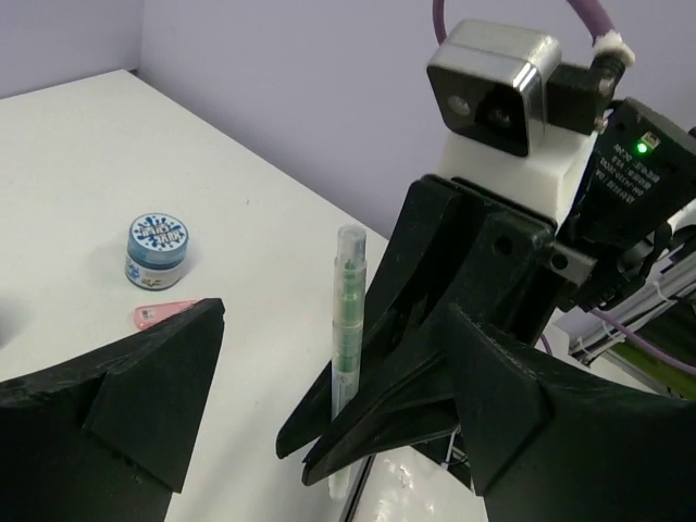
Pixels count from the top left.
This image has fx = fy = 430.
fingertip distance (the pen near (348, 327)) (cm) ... 1.7
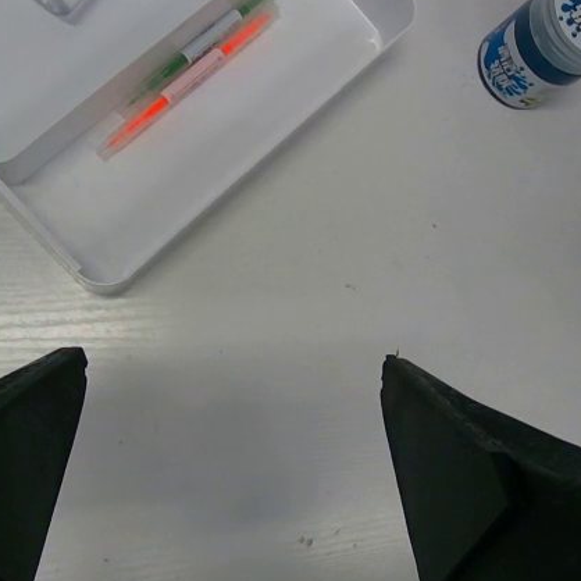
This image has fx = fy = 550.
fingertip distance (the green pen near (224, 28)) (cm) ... 26.9
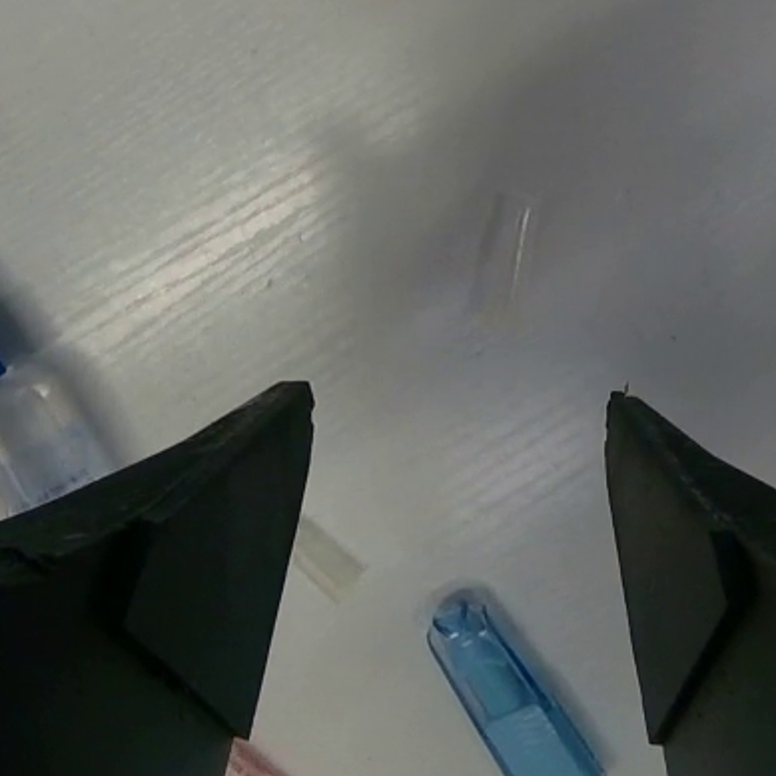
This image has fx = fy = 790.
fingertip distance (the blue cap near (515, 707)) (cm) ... 12.8
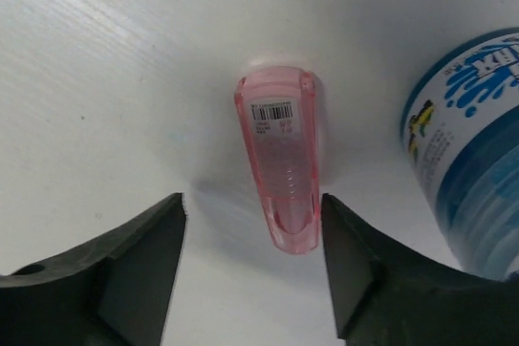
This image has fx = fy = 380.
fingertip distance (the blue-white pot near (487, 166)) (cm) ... 8.6
